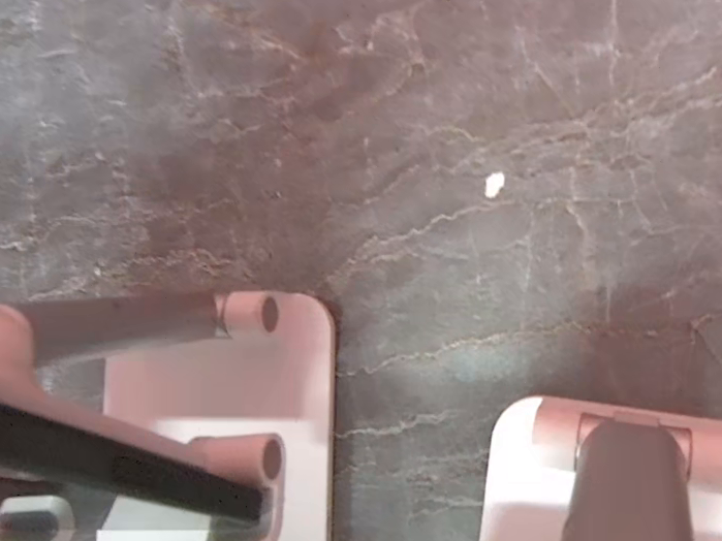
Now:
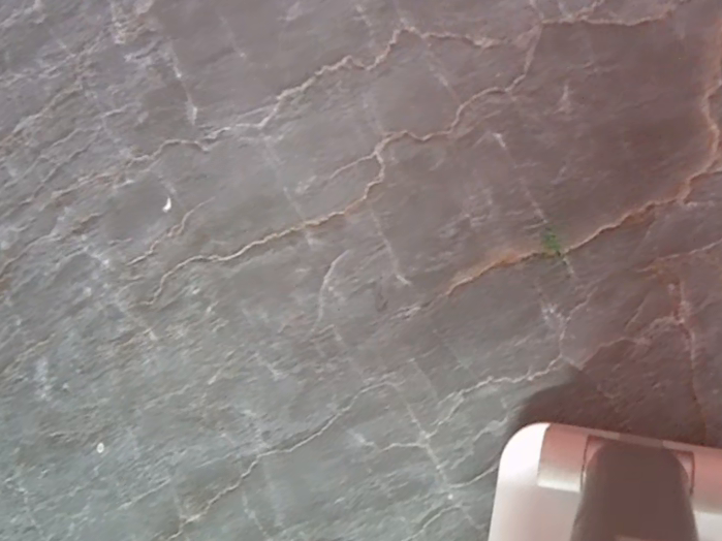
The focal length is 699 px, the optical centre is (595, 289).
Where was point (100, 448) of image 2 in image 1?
out of view
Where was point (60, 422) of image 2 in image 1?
out of view
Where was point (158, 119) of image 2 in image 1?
out of view
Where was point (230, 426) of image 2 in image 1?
out of view
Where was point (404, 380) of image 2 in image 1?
out of view
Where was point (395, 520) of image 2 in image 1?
out of view
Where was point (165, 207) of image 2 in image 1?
out of view
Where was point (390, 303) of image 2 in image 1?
out of view
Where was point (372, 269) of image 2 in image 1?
out of view
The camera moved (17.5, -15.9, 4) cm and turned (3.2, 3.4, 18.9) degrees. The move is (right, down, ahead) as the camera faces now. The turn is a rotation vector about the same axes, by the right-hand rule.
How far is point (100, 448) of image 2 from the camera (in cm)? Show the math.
Match in image 1: out of view, so can't triangulate
Depth by eye: about 18.2 cm
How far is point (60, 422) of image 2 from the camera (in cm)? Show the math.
Match in image 1: out of view, so can't triangulate
Depth by eye: about 18.4 cm
